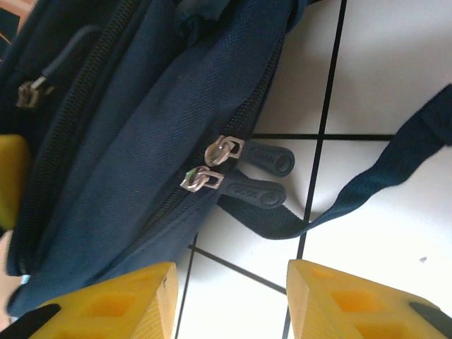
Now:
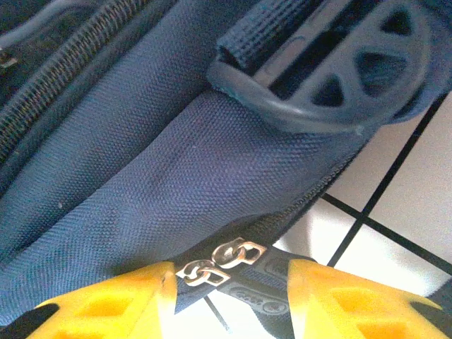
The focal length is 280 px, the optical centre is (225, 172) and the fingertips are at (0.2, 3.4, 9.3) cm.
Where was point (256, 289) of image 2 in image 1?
[250, 183]
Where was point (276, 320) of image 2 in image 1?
[275, 218]
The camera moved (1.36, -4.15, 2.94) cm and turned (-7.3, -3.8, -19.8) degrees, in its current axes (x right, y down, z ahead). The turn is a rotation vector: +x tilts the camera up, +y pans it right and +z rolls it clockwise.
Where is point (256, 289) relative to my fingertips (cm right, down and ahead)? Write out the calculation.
Match in image 1: (250, 183)
Lens distortion: small
Without the rotation = (250, 183) rotated by (7.3, 3.8, 19.8) degrees = (269, 159)
Shift in y = 159 − 289 = -130 px
Pixels from centre = 159 − 172 = -13 px
Depth = (focal length × move down − pixels from centre × move ahead) / shift = (280 × (-4.15) − (-13) × 2.94) / (-130) = (-1162 − (-38.22)) / (-130) = -1123.78 / (-130) = 8.6 cm
Right of the camera = (x − centre x) × depth / focal length = (256 − 225) × 8.6 / 280 = 1.0 cm
Down from the camera = (y − centre y) × depth / focal length = (289 − 172) × 8.6 / 280 = 3.6 cm
From the fingertips = (right, down, depth) − fingertips = (1.0, 3.6, 8.6) − (0.2, 3.4, 9.3) = (0.8, 0.2, -0.7) cm
Between the fingers? yes
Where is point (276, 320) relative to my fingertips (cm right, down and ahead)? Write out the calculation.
Match in image 1: (275, 218)
Lens distortion: small
Without the rotation = (275, 218) rotated by (7.3, 3.8, 19.8) degrees = (281, 200)
Shift in y = 200 − 320 = -120 px
Pixels from centre = 200 − 172 = 28 px
Depth = (focal length × move down − pixels from centre × move ahead) / shift = (280 × (-4.15) − 28 × 2.94) / (-120) = (-1162 − 82.32) / (-120) = -1244.32 / (-120) = 10.4 cm
Right of the camera = (x − centre x) × depth / focal length = (276 − 225) × 10.4 / 280 = 1.9 cm
Down from the camera = (y − centre y) × depth / focal length = (320 − 172) × 10.4 / 280 = 5.5 cm
From the fingertips = (right, down, depth) − fingertips = (1.9, 5.5, 10.4) − (0.2, 3.4, 9.3) = (1.7, 2.1, 1.1) cm
Between the fingers? no
